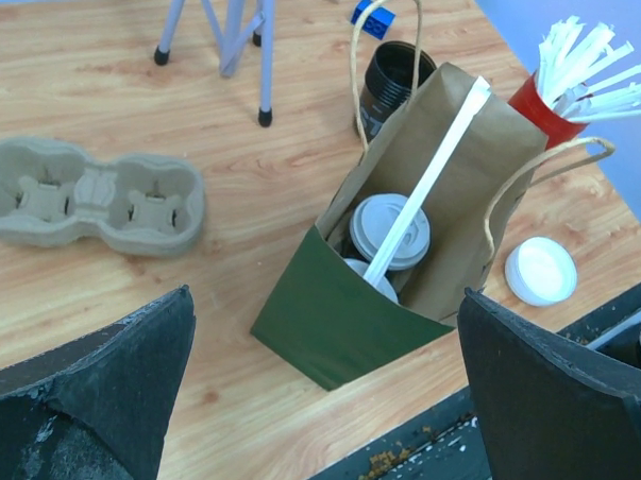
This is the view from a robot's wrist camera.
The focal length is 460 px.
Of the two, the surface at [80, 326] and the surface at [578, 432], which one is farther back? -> the surface at [80, 326]
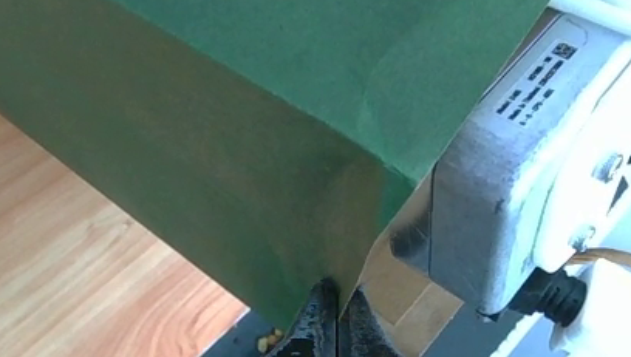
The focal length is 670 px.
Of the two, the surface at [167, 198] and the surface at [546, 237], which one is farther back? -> the surface at [167, 198]
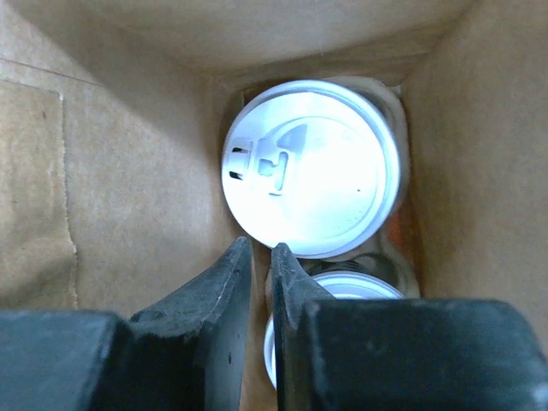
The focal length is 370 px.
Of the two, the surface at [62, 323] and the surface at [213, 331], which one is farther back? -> the surface at [213, 331]
